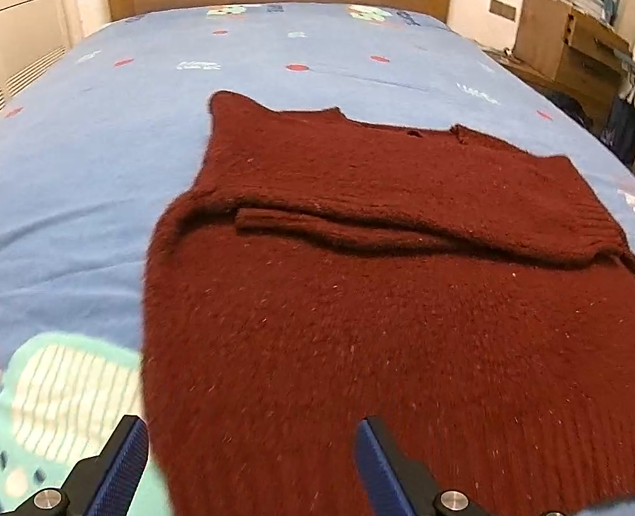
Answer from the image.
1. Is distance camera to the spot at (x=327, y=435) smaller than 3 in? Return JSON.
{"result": false}
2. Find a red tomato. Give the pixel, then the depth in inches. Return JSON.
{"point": null, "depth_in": null}
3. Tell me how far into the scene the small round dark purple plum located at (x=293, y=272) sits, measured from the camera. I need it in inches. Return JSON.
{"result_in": null}
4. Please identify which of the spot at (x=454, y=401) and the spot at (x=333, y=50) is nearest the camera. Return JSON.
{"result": "spot at (x=454, y=401)"}
